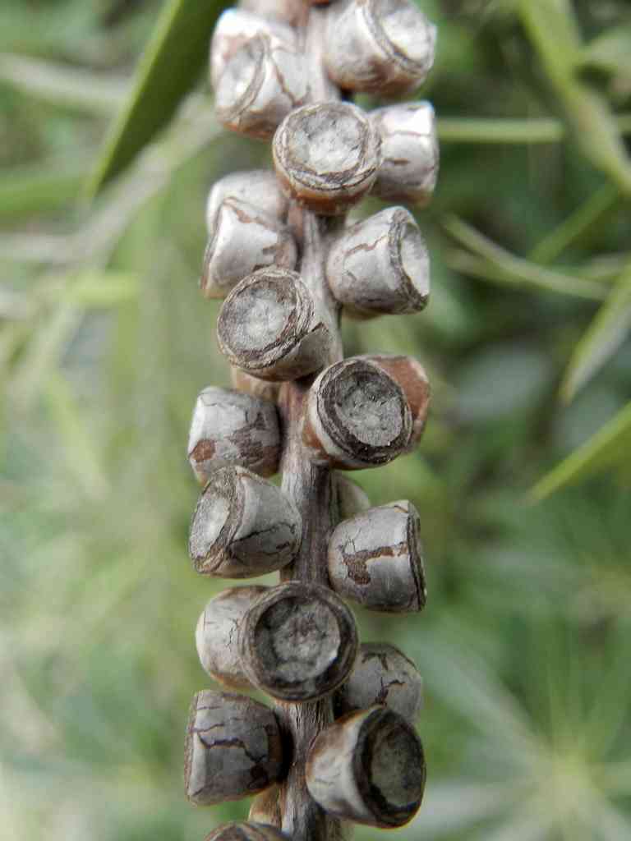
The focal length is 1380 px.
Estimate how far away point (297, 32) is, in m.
0.09
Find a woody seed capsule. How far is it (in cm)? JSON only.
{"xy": [368, 769], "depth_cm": 6.7}
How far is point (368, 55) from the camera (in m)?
0.08
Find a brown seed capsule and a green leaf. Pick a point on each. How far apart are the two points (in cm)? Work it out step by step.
Brown seed capsule: at (298, 641), depth ≈ 6.8 cm
Green leaf: at (510, 264), depth ≈ 10.6 cm
Offset across the image ≈ 2.8 cm
Depth offset = 10.6 − 6.8 = 3.8 cm
Total distance = √(offset across the image² + depth offset²) = √(2.8² + 3.8²) = 4.7 cm
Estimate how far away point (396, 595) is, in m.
0.07
